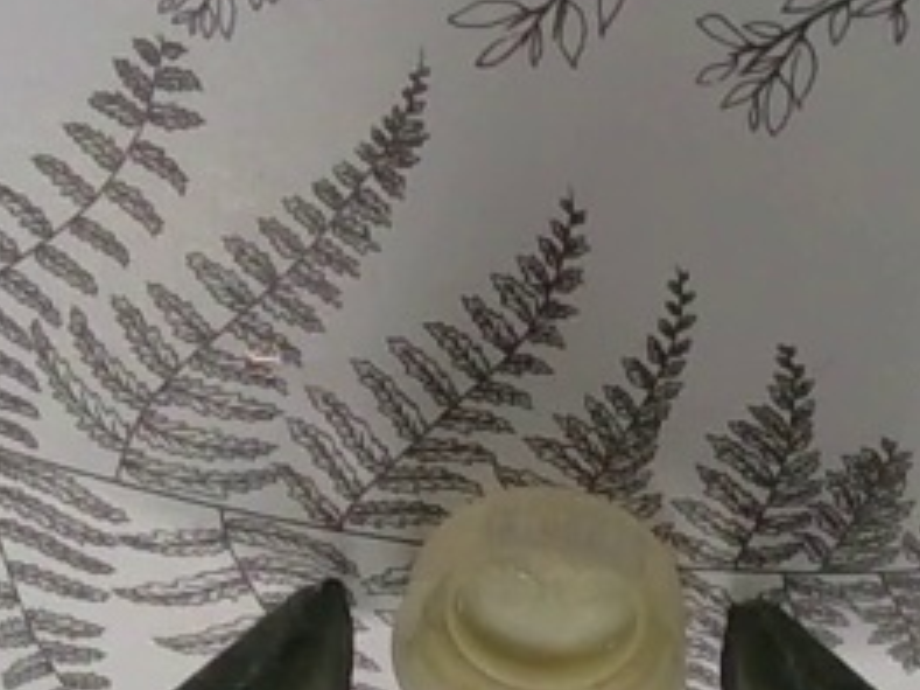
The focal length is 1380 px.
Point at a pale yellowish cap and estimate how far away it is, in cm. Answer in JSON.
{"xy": [536, 625], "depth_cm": 15.3}
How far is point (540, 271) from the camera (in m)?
0.131
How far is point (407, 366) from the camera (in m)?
0.138
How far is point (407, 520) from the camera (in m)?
0.148
